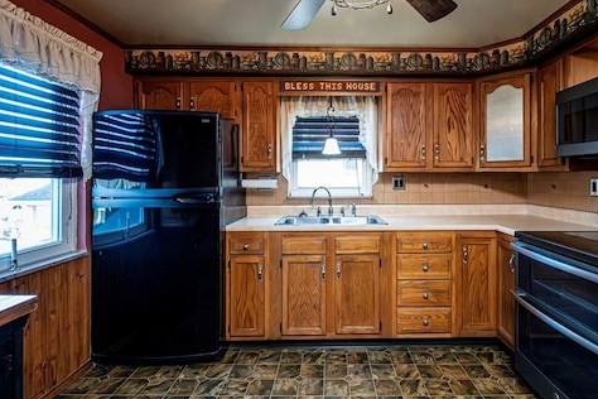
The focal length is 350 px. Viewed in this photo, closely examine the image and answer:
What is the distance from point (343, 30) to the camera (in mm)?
2398

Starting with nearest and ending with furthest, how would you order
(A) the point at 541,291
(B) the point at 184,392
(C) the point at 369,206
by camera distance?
1. (A) the point at 541,291
2. (B) the point at 184,392
3. (C) the point at 369,206

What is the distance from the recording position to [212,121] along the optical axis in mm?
2376

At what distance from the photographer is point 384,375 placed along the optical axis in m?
2.24

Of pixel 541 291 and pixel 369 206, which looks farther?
pixel 369 206

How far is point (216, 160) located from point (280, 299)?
109 cm

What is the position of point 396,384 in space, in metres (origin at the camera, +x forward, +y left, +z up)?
(2.14, -0.60, -1.11)

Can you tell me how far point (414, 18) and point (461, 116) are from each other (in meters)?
0.97

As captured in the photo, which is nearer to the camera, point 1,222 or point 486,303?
point 1,222

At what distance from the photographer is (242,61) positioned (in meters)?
2.78

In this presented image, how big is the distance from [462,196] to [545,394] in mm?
1639

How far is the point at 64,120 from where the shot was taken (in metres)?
2.26

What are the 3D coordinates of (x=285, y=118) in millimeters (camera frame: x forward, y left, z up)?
(2994, 100, 702)

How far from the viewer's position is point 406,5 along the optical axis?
1.98 m

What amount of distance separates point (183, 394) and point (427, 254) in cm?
177

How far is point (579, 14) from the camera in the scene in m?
1.85

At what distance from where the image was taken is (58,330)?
225 centimetres

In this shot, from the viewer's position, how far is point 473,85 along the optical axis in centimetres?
272

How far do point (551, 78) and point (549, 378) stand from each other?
73.7 inches

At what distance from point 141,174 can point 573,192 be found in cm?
304

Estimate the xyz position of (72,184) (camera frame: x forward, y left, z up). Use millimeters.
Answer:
(2377, 1420, 101)

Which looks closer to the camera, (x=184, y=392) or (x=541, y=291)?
(x=541, y=291)

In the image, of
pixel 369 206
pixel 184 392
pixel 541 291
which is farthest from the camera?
pixel 369 206
